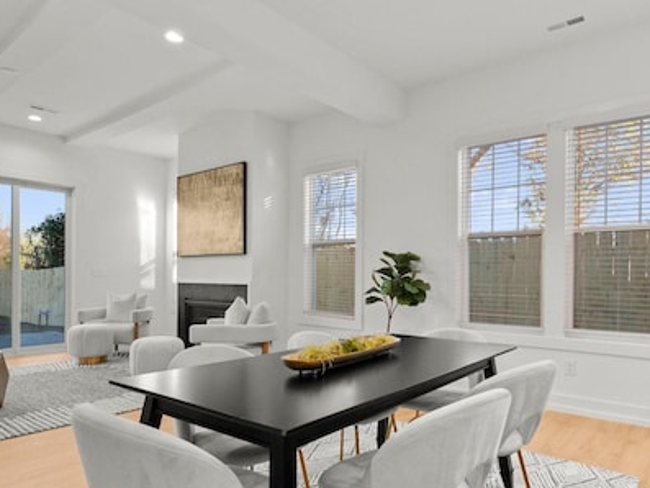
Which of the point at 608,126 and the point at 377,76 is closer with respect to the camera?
the point at 608,126

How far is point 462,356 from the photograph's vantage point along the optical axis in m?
2.27

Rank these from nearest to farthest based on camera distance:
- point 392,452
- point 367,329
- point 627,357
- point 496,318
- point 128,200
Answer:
point 392,452, point 627,357, point 496,318, point 367,329, point 128,200

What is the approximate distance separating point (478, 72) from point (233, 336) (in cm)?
340

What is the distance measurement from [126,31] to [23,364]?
437 centimetres

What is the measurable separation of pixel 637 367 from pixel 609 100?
2024mm

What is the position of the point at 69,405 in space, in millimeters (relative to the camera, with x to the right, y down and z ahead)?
(-2107, 1336, 4118)

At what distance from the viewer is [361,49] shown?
171 inches

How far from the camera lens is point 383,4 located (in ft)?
11.9

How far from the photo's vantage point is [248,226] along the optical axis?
590cm

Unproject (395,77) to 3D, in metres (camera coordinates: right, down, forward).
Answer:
(0.67, -1.56, 4.90)

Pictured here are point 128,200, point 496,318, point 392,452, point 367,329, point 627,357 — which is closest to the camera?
point 392,452

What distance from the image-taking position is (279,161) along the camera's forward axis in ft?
20.1

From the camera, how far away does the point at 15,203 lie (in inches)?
271

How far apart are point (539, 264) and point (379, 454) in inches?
136

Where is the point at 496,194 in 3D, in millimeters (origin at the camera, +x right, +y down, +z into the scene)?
(1538, -438, 4547)

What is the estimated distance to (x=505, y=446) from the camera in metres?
1.87

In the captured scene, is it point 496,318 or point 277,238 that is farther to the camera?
point 277,238

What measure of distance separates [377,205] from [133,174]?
4539 mm

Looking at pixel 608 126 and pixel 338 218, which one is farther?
pixel 338 218

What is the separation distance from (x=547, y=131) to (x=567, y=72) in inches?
18.5

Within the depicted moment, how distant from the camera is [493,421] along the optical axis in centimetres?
136

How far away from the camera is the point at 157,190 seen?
838 centimetres
